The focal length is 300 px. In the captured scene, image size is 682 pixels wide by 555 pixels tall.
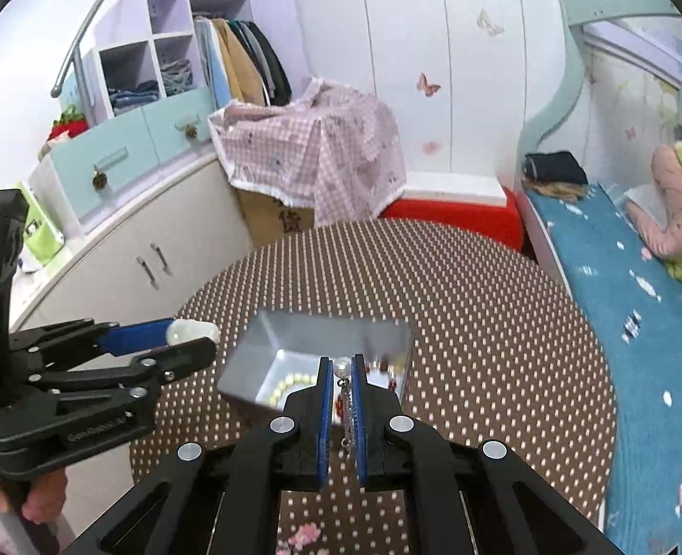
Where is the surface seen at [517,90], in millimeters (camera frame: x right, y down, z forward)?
(908, -989, 1105)

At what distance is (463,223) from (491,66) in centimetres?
87.4

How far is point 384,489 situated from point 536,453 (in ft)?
0.714

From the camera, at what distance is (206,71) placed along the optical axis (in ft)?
3.133

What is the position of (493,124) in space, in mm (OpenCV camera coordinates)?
(809, -831, 1285)

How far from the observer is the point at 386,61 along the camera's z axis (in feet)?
4.080

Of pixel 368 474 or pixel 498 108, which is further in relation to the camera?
pixel 498 108

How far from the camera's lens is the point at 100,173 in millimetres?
647

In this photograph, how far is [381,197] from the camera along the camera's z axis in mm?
1335

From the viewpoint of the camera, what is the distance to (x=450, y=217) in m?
1.337

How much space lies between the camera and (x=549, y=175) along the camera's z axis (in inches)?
43.17

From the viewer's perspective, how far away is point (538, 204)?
43.53 inches

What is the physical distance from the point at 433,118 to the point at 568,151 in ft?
2.482

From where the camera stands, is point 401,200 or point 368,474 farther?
point 401,200

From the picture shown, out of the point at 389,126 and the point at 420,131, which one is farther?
the point at 420,131

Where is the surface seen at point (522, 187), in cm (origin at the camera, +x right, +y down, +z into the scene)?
(93.7, -47.9, 128.2)

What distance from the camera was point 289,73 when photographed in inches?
52.65

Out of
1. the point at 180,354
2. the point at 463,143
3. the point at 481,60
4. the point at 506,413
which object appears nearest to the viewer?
the point at 180,354

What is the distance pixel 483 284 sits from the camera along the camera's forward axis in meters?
0.355

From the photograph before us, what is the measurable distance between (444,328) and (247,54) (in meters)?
1.461

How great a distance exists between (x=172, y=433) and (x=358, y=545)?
0.707 ft

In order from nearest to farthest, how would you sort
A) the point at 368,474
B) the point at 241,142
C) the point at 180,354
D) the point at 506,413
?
the point at 368,474 < the point at 180,354 < the point at 506,413 < the point at 241,142

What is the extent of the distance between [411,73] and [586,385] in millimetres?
1575
